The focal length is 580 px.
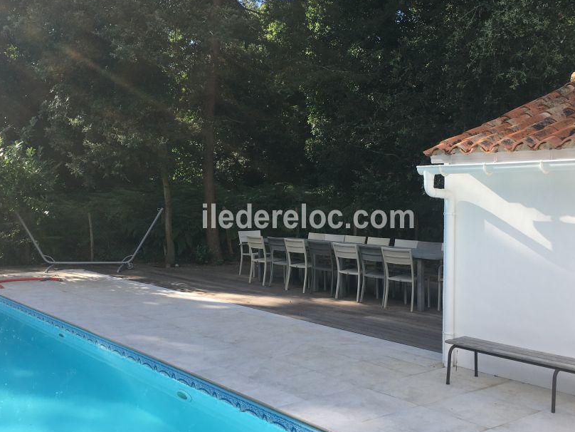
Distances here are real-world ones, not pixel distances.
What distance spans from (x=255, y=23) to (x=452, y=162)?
26.5ft

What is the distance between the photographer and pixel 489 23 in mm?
10073

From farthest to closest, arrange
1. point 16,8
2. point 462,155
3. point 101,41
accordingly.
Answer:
1. point 16,8
2. point 101,41
3. point 462,155

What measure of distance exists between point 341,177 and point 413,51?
13.1ft

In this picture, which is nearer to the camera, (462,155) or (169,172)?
(462,155)

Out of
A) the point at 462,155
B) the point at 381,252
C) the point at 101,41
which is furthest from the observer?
the point at 101,41

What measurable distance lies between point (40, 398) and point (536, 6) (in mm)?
9948

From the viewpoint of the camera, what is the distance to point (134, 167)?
13.3 m

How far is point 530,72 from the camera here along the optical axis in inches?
400

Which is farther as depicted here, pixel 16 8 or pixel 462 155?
pixel 16 8

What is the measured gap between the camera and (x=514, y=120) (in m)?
5.48

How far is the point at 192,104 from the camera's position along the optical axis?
43.3 feet

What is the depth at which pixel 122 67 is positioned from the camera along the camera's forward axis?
38.8 ft

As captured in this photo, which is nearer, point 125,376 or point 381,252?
point 125,376

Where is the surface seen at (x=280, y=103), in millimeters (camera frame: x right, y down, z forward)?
(-177, -3009, 15620)

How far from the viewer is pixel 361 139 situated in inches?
531

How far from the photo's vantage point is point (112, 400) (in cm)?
557

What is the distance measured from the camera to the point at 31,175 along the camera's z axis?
39.0 ft

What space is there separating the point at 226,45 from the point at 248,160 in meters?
4.65

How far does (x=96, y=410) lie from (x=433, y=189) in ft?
12.3

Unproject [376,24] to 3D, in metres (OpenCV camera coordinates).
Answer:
(1.96, -4.22, 12.78)

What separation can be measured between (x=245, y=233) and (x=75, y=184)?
7.04 meters

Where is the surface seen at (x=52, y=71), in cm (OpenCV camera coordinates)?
(-476, -292, 1198)
